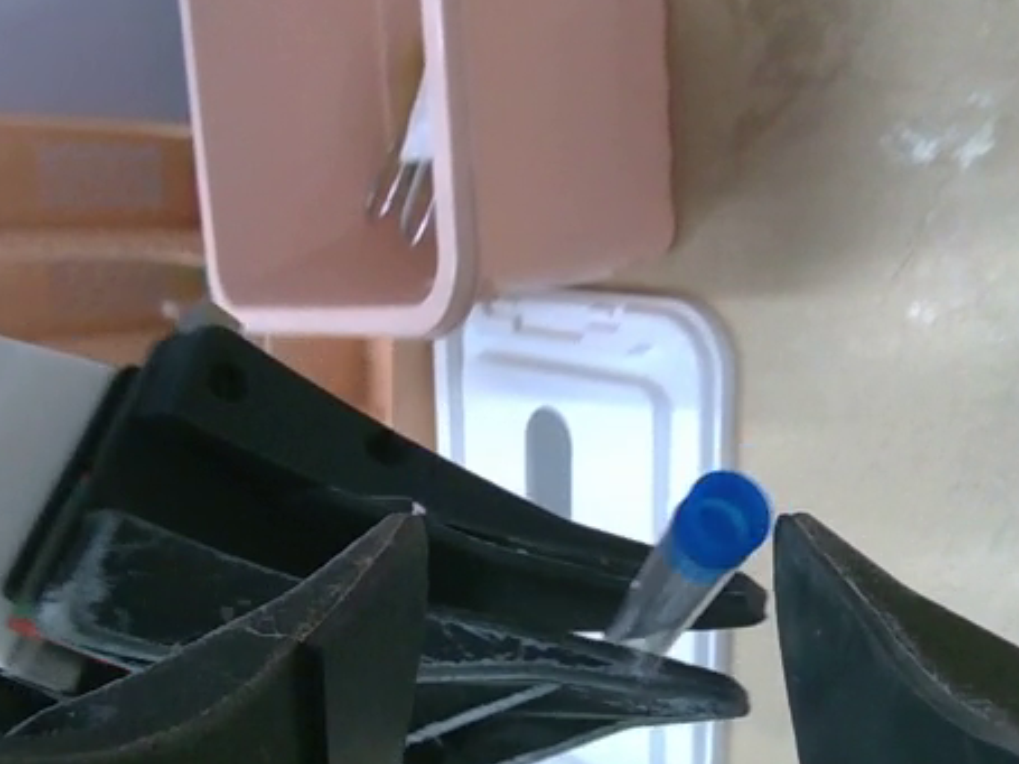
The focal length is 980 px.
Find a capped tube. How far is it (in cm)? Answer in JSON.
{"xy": [690, 547], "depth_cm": 13.7}
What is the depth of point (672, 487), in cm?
46.2
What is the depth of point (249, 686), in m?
0.080
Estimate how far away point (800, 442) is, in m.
0.421
